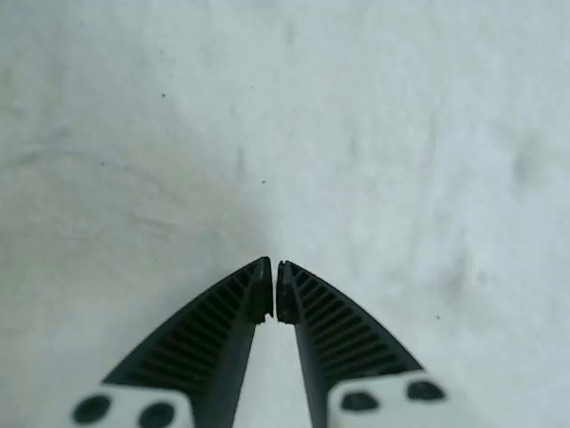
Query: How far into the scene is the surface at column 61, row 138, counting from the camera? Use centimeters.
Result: Close to 12.7 cm.
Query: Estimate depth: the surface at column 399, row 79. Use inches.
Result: I'd estimate 5.2 in.
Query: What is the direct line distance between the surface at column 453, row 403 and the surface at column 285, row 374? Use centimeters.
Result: Estimated: 7.8 cm.
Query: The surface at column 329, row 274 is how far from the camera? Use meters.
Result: Depth: 0.139 m.
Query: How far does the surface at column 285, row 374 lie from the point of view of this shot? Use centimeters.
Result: It's about 14.2 cm away.
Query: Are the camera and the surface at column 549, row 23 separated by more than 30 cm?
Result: No.
